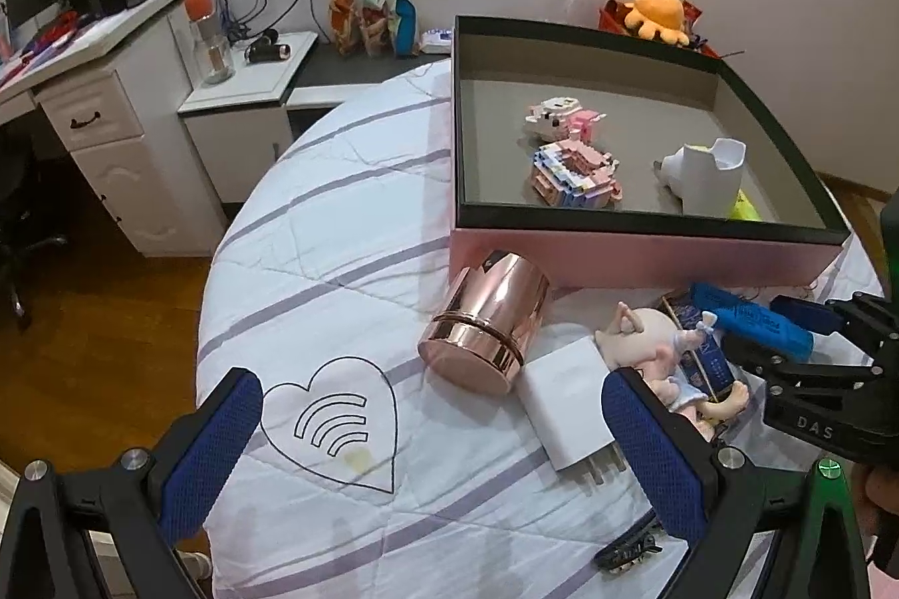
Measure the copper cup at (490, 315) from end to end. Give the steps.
Real size ~ 6.4 cm
Edge pixels: (454, 383), (522, 258)
Size in the image = sqrt((522 - 454)**2 + (383 - 258)**2) = 142 px
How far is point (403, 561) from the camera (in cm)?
13.5
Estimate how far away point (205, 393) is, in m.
0.182
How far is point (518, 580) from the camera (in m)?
0.127
